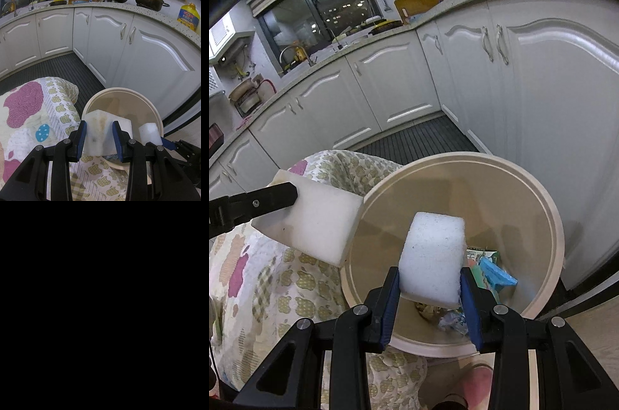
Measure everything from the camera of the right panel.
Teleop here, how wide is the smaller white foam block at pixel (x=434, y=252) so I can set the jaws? ~39 mm
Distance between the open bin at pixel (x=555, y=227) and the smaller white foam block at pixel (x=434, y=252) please ~140 mm
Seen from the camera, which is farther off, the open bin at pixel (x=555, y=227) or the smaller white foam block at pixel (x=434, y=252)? The open bin
